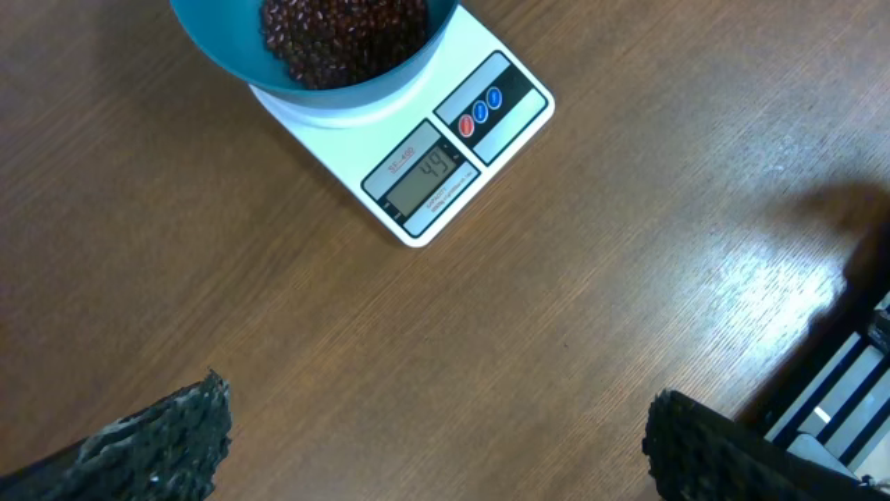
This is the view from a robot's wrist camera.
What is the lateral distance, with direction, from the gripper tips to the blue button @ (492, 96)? From here, 34 millimeters to the right.
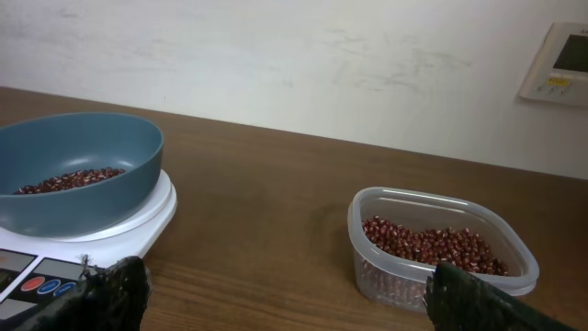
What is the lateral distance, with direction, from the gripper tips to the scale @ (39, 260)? From here, 225 millimeters to the left.
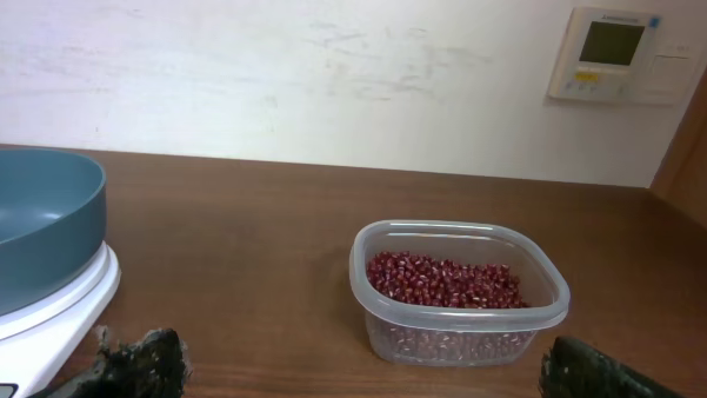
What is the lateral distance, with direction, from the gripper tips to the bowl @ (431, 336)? From here, 43 millimeters to the right.
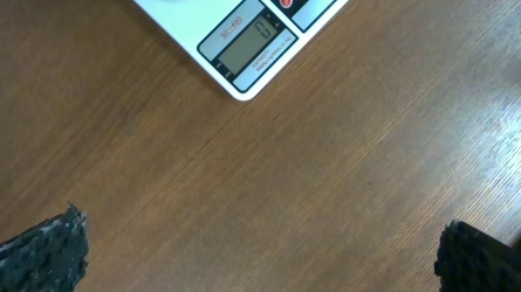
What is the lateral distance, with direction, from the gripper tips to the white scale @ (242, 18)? From here, 22 millimeters to the left.
